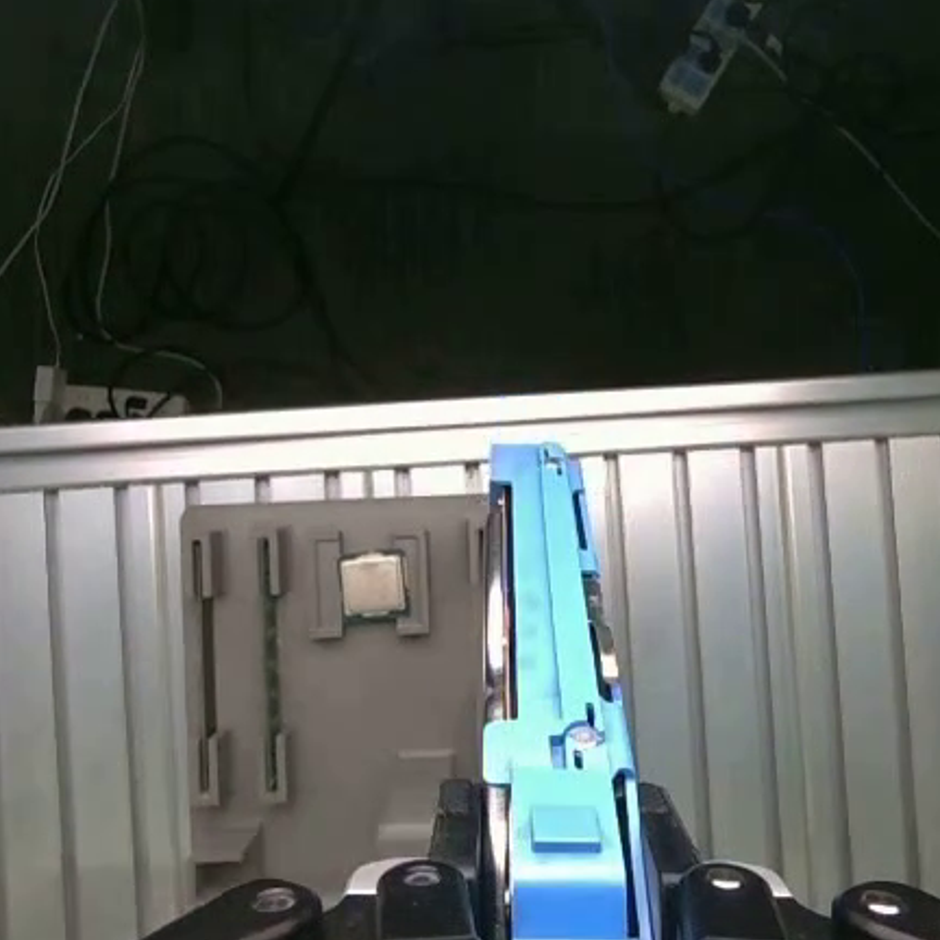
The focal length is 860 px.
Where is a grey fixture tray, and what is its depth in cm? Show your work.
Location: (351, 690)
Edge pixels: (333, 501), (340, 883)
Size in the image = sqrt((340 - 333)**2 + (883 - 501)**2) = 382 px
Real size ~ 21.5 cm
Depth = focal length * real size / size in the image = 860 * 21.5 / 382 = 48.4 cm
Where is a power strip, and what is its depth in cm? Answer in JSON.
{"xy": [708, 46], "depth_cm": 134.4}
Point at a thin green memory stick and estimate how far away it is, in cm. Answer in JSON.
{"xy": [273, 669], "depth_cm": 47.3}
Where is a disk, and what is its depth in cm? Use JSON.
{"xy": [542, 645], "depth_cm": 17.3}
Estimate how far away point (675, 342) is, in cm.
133.9
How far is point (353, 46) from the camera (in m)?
1.340
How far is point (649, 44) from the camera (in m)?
1.342
